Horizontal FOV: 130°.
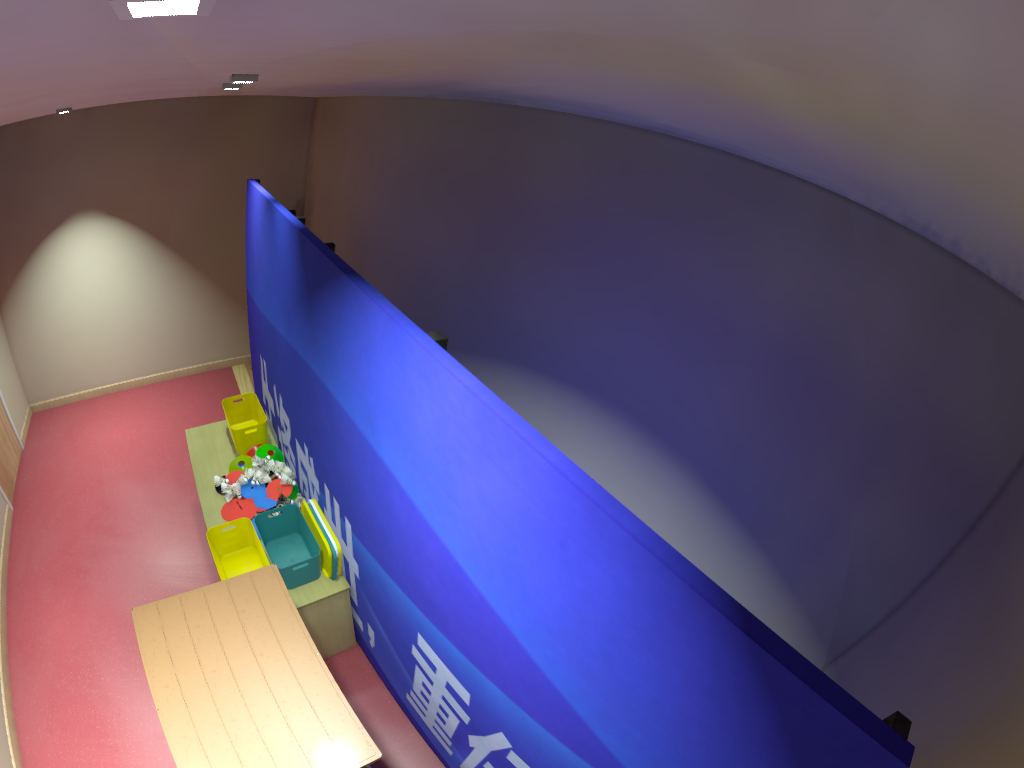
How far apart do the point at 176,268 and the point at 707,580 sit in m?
4.902

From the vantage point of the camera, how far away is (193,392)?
3945 millimetres

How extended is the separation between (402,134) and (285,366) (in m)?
1.607

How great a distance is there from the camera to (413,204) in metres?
2.517

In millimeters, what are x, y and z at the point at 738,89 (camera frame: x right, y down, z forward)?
(283, -368, 429)

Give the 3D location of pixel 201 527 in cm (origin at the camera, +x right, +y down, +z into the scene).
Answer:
(-235.8, 109.0, 273.5)

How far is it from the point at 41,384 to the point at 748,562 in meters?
5.983

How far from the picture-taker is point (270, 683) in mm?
982

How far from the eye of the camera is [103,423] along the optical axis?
10.387 ft

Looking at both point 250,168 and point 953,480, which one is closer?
point 953,480

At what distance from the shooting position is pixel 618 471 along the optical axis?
1.760 meters

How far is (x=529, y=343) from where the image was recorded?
6.586 ft

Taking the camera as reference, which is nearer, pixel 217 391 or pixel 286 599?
pixel 286 599

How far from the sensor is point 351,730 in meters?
0.942

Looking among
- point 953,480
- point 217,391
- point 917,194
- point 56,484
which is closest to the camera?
point 917,194

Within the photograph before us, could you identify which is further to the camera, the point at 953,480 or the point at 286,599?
the point at 286,599

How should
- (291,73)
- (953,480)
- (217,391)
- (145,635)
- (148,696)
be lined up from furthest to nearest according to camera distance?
1. (217,391)
2. (148,696)
3. (291,73)
4. (145,635)
5. (953,480)

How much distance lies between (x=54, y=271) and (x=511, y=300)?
4.393 meters

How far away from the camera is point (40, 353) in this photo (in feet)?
9.001

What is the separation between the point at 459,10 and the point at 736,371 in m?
1.256

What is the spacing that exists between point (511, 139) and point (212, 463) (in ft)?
8.395

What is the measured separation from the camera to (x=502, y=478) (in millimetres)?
810

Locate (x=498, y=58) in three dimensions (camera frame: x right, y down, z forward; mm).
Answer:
(-25, -600, 680)
